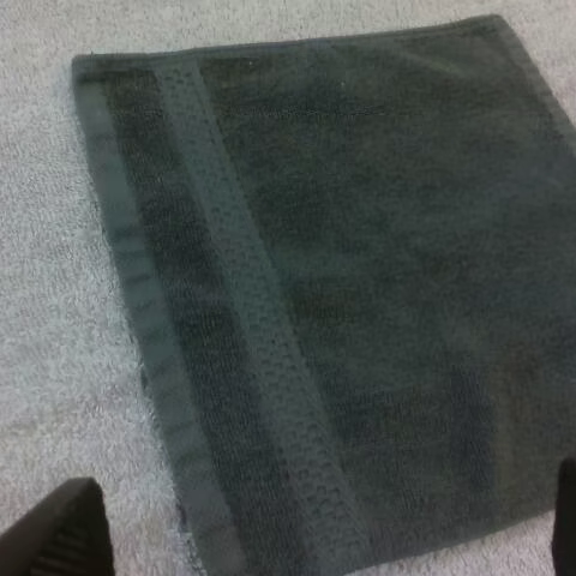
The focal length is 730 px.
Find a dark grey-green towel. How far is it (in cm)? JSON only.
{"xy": [391, 282], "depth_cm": 33.3}
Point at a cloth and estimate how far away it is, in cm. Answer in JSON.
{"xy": [21, 399], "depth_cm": 28.3}
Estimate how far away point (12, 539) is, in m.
0.078
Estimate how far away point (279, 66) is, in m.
0.366
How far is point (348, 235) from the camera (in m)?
0.339
